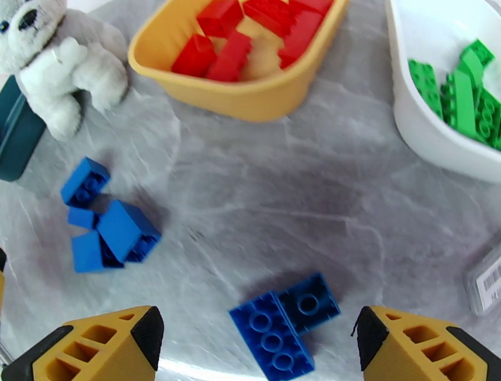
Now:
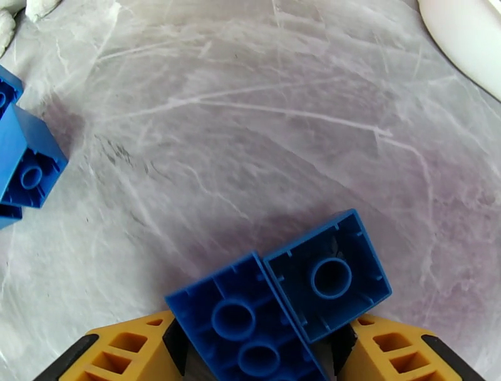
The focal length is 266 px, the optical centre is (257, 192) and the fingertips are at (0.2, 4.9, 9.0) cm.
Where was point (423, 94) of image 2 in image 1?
[385, 187]
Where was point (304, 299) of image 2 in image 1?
[295, 314]
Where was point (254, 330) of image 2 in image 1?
[271, 327]
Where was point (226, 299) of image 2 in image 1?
[257, 312]
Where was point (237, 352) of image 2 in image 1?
[261, 338]
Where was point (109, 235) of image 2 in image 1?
[193, 280]
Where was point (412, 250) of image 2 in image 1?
[368, 290]
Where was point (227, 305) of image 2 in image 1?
[258, 315]
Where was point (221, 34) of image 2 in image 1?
[253, 159]
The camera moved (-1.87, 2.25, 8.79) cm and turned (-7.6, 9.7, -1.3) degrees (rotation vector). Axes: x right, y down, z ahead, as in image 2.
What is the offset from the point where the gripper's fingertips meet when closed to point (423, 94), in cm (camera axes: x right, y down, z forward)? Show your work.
In image 1: (385, 187)
Lens distortion: too large to triangulate
Depth ≈ 10.5 cm
Right of the camera ≈ 8.3 cm
Down from the camera ≈ -4.9 cm
From the fingertips = (right, down, depth) − fingertips = (8.3, -4.9, 10.5) − (0.2, 4.9, 9.0) = (8.1, -9.8, 1.5) cm
Would closing now pinch that exact spot? no
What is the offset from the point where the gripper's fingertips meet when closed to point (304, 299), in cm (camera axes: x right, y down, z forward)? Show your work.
In image 1: (295, 314)
Lens distortion: small
Without the rotation = (295, 314) rotated by (7.6, -9.7, 1.3) degrees = (247, 273)
Disparity in x = 247 − 304 = -57 px
Pixels from centre = 247 − 257 = -10 px
Depth = (focal length × move right − pixels from centre × move ahead) ÷ disparity = (266 × (-1.87) − (-10) × 8.79) ÷ (-57) = (-497.42 − (-87.9)) ÷ (-57) = -409.52 ÷ (-57) = 7.2 cm
Right of the camera ≈ 1.4 cm
Down from the camera ≈ 3.1 cm
From the fingertips = (right, down, depth) − fingertips = (1.4, 3.1, 7.2) − (0.2, 4.9, 9.0) = (1.2, -1.8, -1.8) cm
Would closing now pinch that exact spot? no
